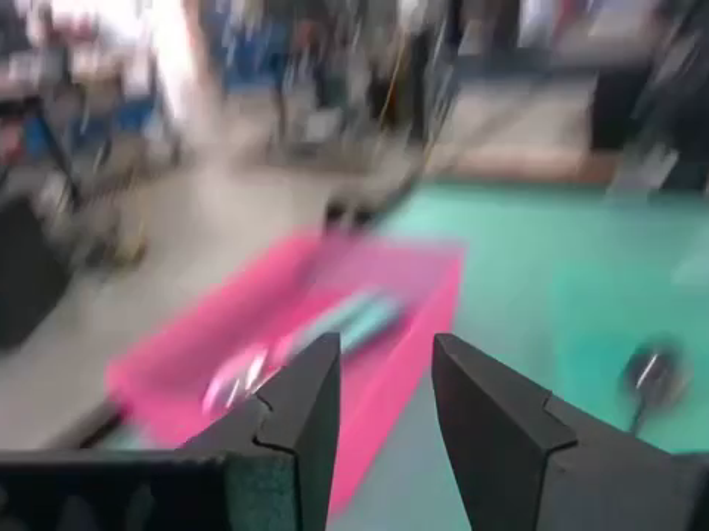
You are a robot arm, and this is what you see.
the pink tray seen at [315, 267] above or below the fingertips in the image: above
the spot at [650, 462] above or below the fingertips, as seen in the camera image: below
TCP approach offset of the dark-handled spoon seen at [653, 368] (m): 0.196
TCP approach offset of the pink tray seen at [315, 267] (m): 0.382
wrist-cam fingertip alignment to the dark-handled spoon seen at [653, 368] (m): right by 0.208 and down by 0.124
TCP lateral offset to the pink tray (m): left by 0.042
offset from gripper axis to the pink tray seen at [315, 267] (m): left by 0.042 and down by 0.115
